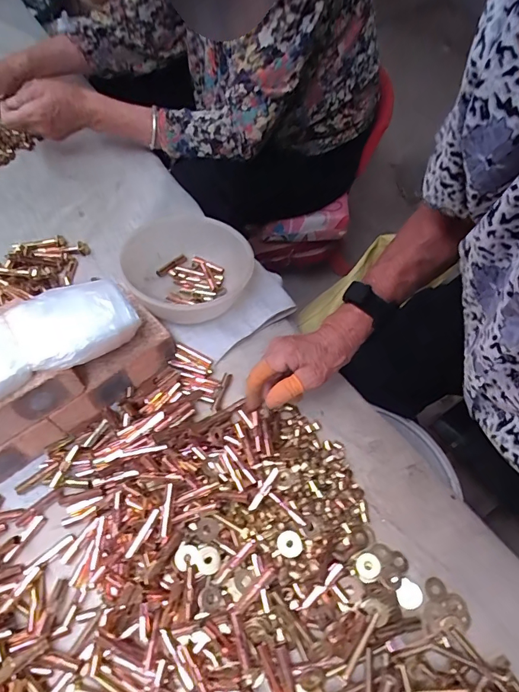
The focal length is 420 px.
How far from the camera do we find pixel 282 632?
381mm

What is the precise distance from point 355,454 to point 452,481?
0.27 m

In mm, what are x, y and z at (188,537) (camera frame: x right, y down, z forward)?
(-69, 186, 408)

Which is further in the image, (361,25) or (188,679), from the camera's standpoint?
(361,25)

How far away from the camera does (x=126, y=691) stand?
35.6 centimetres

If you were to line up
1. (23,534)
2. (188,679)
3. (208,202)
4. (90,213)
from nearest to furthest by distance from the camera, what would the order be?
1. (188,679)
2. (23,534)
3. (90,213)
4. (208,202)

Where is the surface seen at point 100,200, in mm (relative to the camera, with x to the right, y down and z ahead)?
(-250, -229, 659)

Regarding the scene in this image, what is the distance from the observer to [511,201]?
249 mm

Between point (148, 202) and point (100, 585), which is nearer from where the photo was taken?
point (100, 585)

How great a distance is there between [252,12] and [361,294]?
612 millimetres

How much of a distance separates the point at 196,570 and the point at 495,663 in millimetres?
281

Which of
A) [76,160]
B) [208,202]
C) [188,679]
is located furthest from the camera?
[208,202]

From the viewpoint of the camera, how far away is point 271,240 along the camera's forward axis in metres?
1.03

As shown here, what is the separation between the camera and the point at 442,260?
41.4 cm

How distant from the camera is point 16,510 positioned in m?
0.42

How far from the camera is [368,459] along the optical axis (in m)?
0.47

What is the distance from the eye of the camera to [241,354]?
1.705ft

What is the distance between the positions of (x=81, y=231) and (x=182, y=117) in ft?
0.81

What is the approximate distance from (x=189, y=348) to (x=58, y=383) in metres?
0.16

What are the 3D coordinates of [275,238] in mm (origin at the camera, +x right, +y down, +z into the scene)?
(40, -263, 1024)

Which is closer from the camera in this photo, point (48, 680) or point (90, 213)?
point (48, 680)

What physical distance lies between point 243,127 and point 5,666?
723 mm

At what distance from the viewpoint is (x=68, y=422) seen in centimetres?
44.3
